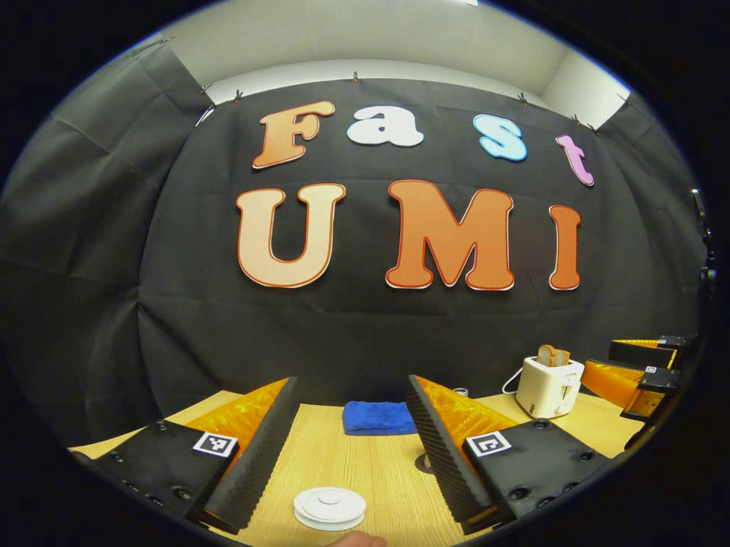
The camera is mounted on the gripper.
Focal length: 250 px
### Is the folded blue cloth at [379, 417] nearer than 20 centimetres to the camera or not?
nope

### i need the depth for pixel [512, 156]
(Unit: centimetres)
Approximately 62.6 centimetres.

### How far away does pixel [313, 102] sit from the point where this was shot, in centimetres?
66.5 centimetres.

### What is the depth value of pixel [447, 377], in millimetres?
That's 596 millimetres.

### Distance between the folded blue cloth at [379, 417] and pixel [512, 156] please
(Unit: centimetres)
Estimated: 98.6 centimetres.

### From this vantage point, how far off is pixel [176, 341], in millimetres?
Approximately 553 millimetres.

